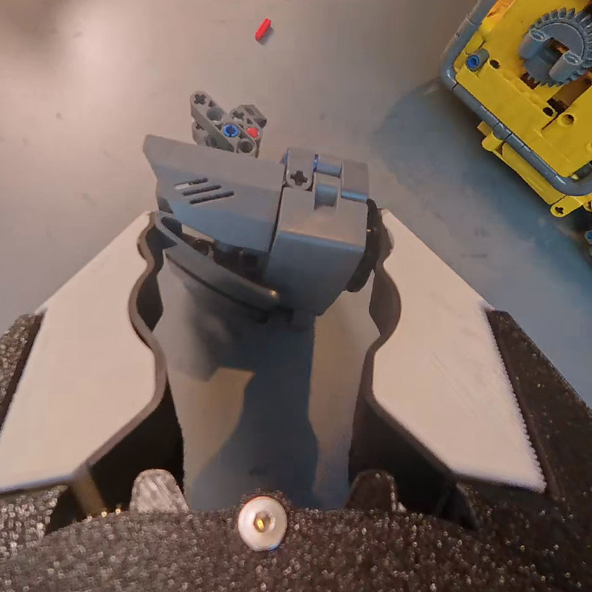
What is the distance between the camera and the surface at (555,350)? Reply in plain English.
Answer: It's about 0.217 meters away.
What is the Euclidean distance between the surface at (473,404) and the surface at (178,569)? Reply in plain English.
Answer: Estimated: 0.052 meters.
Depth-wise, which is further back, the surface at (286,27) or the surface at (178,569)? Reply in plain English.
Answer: The surface at (286,27) is the more distant one.
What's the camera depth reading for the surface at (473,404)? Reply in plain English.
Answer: Looks like 0.076 meters.
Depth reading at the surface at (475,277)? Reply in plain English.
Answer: It's about 0.219 meters away.
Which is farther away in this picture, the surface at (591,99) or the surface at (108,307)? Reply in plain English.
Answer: Probably the surface at (591,99).
